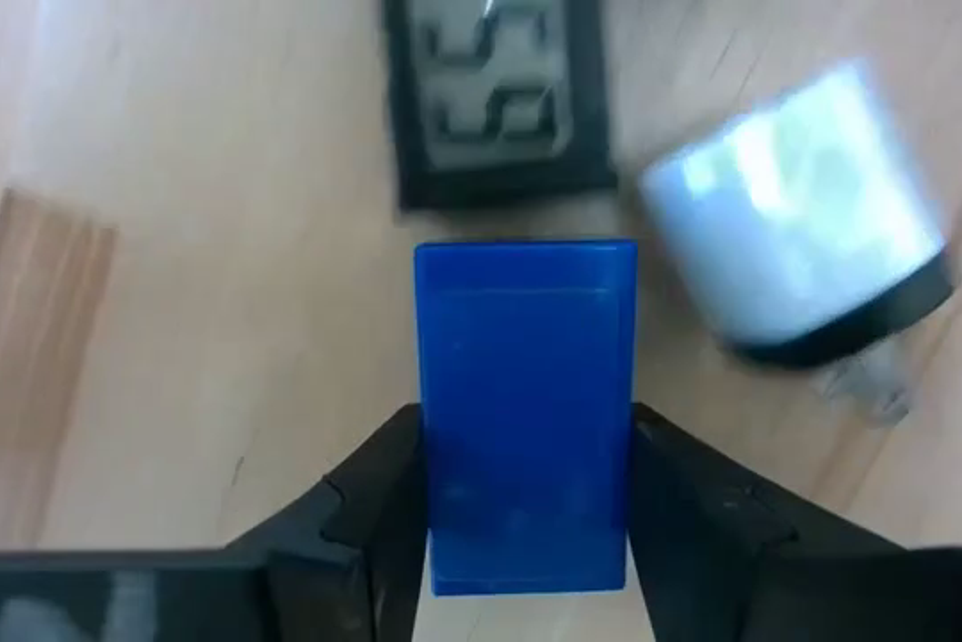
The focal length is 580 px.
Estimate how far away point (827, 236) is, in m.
0.071
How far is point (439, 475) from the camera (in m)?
0.094
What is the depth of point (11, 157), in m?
0.105
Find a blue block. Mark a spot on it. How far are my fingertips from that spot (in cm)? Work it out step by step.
Where the fingertips would meet: at (525, 427), depth: about 11.0 cm
Blue block: at (524, 304), depth: about 8.8 cm
Forward = object depth - fingertip depth = 8.8 - 11.0 = -2.2 cm
Right of the fingertips: about -0.2 cm
Down from the fingertips: about -2.2 cm
Distance = sqrt(forward^2 + right^2 + down^2) = sqrt((-2.2)^2 + (-0.2)^2 + (-2.2)^2) = 3.1 cm
